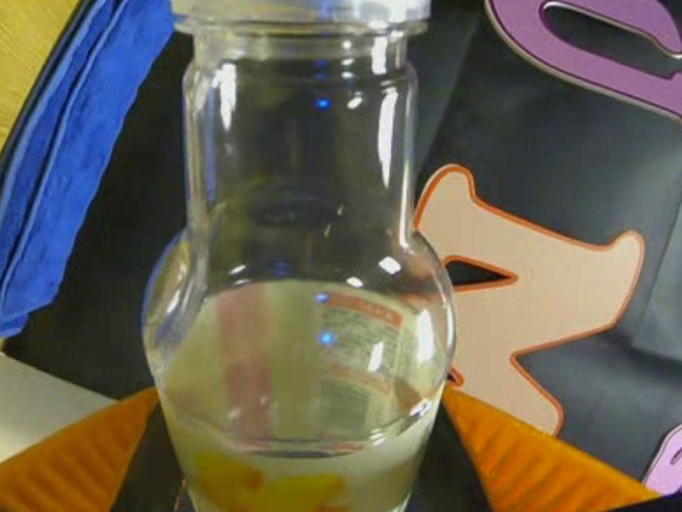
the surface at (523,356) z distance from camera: 58.4 cm
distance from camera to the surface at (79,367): 47.8 cm
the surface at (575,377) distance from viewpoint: 61.3 cm
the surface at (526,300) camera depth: 57.6 cm
